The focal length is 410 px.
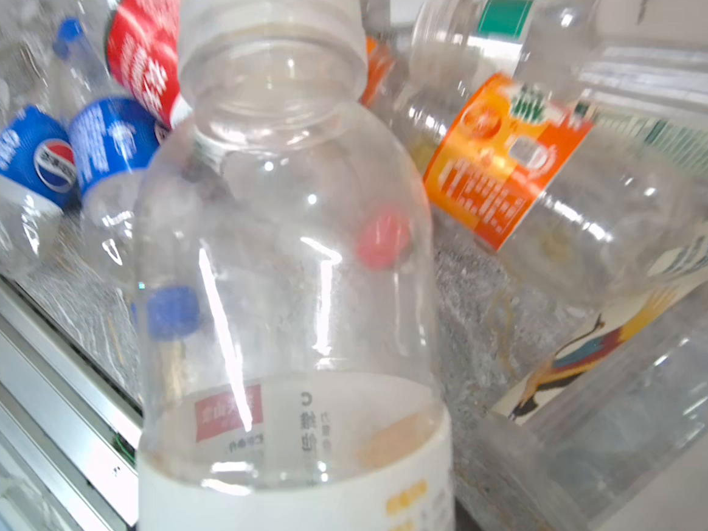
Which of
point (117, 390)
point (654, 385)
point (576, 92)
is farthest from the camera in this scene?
point (117, 390)

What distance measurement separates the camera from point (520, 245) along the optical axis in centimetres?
17.0

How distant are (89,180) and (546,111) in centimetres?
20.1

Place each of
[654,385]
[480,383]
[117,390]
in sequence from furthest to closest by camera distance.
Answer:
1. [117,390]
2. [480,383]
3. [654,385]

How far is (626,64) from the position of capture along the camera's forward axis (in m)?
0.170

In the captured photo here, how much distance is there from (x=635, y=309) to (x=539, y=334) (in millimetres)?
51

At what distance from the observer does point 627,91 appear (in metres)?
0.172

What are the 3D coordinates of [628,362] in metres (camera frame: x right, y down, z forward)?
(0.089, 0.030, 0.146)

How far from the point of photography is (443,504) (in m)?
0.068

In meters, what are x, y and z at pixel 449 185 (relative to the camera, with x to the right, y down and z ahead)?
(0.037, -0.030, 0.173)

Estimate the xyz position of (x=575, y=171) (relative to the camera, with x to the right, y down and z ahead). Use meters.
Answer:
(0.078, -0.031, 0.159)

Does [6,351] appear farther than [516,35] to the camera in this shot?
Yes

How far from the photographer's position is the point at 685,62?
0.165 m

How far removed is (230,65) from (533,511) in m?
0.201

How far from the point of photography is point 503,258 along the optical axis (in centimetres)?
18.1

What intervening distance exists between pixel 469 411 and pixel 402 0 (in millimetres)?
199

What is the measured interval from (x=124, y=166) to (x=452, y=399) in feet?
0.611

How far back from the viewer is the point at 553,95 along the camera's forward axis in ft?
0.601

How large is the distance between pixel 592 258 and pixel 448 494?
0.394 ft

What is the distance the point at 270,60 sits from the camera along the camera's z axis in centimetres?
7.6

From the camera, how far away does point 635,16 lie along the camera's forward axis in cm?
17.0

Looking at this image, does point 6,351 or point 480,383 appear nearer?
point 480,383
